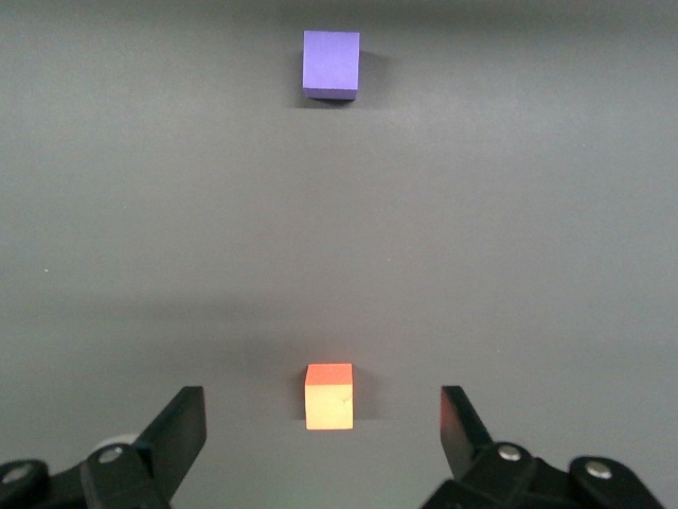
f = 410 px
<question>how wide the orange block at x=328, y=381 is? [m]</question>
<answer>0.059 metres</answer>
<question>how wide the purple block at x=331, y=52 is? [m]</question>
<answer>0.059 metres</answer>
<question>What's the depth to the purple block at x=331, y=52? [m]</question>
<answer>0.443 metres</answer>
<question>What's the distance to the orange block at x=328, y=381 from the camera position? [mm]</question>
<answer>529 millimetres</answer>
